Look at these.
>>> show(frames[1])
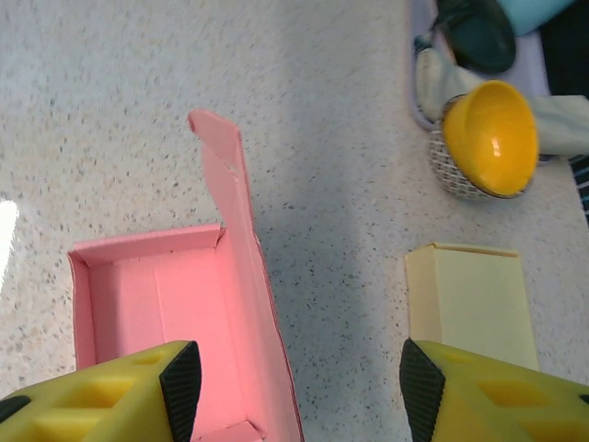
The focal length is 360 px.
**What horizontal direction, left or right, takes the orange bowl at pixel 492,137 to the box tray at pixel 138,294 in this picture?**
Left

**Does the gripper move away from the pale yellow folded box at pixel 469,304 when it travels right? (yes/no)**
No

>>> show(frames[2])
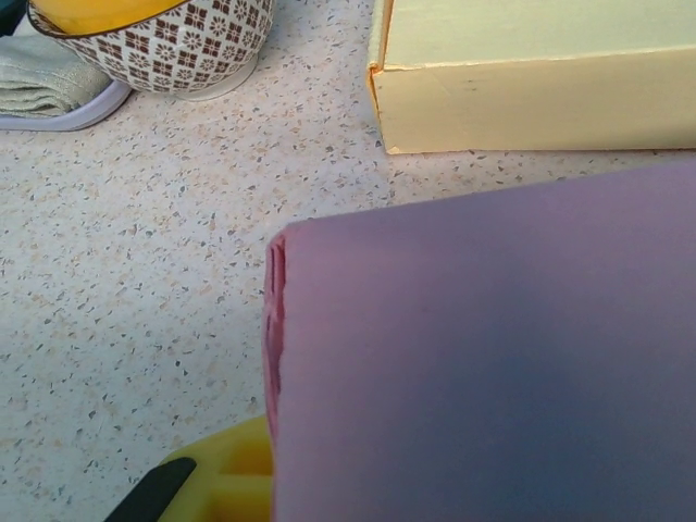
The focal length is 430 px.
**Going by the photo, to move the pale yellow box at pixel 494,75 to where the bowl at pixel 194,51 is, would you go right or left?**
Left

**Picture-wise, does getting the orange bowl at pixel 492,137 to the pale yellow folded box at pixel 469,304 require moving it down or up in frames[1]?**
Down

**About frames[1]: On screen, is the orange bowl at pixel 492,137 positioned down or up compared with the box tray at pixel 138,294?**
Up

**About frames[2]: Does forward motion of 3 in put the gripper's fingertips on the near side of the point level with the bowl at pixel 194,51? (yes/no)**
Yes

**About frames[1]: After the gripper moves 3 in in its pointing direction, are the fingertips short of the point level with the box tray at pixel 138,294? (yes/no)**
Yes

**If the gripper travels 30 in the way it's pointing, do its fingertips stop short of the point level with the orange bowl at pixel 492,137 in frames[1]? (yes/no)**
No

